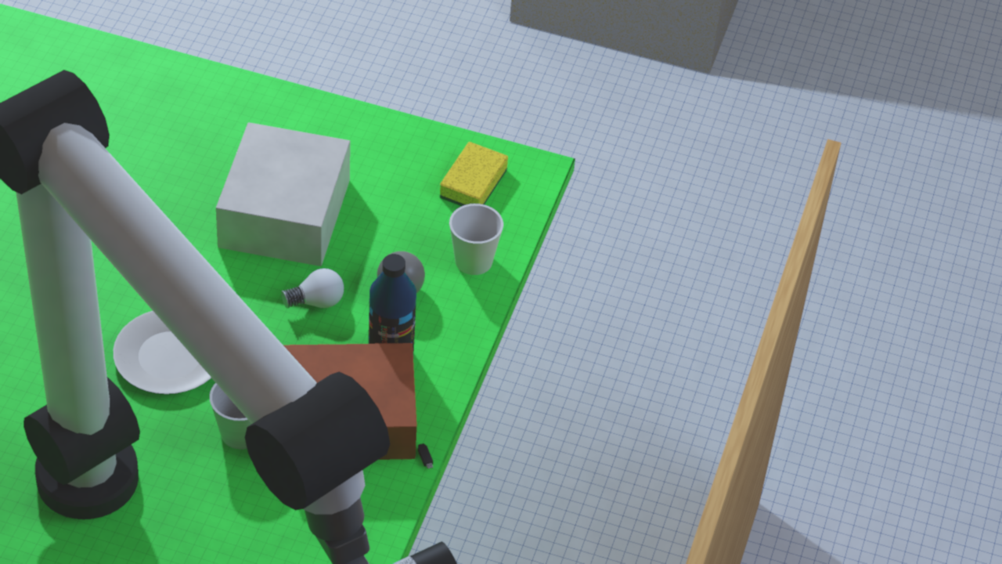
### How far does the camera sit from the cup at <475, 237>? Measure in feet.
11.2 feet

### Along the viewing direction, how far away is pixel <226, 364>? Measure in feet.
8.1 feet

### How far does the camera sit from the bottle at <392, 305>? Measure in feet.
10.4 feet

